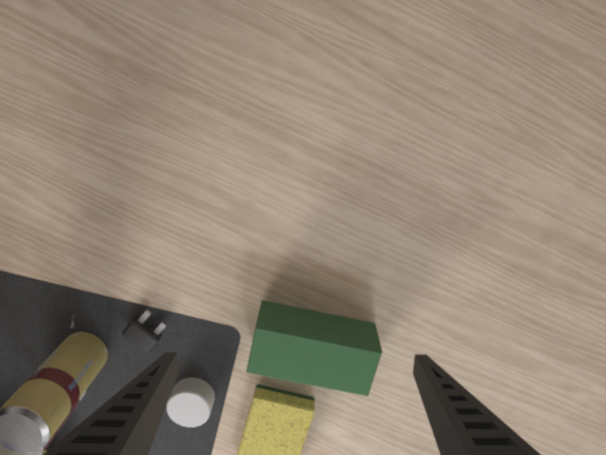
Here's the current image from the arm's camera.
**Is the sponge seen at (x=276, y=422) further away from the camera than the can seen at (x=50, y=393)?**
Yes.

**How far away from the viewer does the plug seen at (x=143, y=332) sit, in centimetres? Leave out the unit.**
51.0

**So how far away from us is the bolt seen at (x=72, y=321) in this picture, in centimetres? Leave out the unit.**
52.3

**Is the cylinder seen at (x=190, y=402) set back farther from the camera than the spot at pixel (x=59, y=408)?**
Yes.

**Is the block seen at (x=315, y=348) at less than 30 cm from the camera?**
No.

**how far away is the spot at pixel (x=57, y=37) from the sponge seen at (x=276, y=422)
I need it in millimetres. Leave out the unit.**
472

